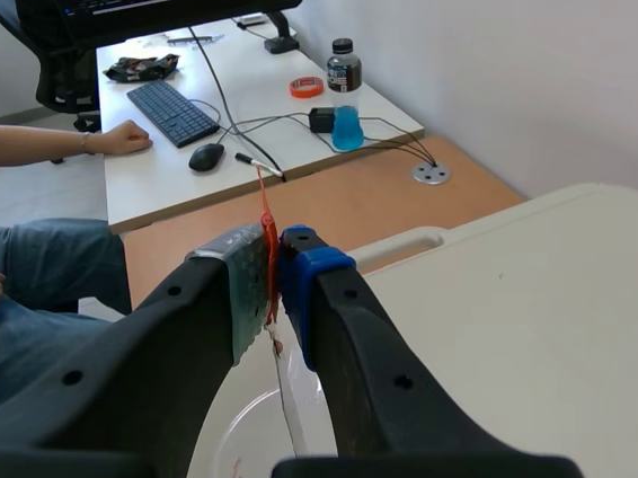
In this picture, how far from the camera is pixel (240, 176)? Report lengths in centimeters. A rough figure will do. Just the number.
90
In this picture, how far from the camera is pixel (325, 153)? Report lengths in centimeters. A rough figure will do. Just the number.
93
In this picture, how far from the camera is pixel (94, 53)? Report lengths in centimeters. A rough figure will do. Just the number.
202
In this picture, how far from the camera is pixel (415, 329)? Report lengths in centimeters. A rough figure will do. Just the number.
35
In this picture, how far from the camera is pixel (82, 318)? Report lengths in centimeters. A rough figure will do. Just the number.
93
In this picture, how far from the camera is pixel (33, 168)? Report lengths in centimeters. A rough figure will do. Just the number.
239
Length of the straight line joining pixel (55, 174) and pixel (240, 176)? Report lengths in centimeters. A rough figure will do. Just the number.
189
